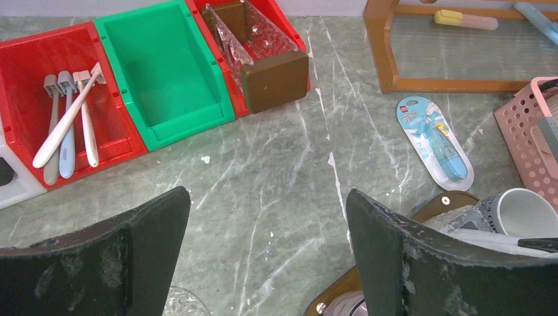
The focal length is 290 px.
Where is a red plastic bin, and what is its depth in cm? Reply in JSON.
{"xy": [60, 49], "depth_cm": 36.6}
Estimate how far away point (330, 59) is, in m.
0.482
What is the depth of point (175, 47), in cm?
44.1
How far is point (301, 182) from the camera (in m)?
0.394
